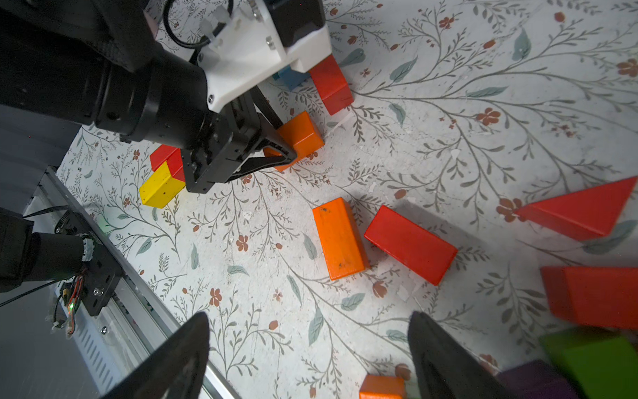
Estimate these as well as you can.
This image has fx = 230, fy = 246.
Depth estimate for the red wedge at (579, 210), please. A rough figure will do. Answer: approximately 15 cm
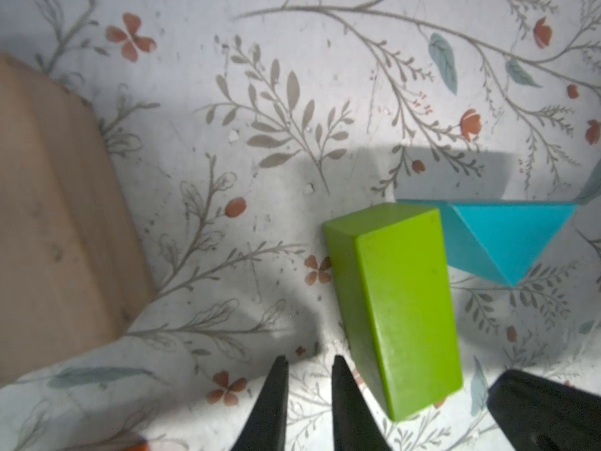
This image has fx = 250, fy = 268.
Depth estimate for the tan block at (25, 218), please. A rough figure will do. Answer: approximately 5 cm
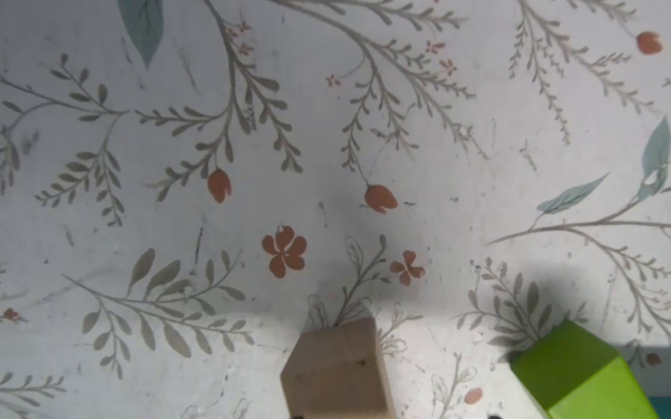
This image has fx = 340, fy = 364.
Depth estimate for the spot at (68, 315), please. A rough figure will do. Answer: approximately 13 cm
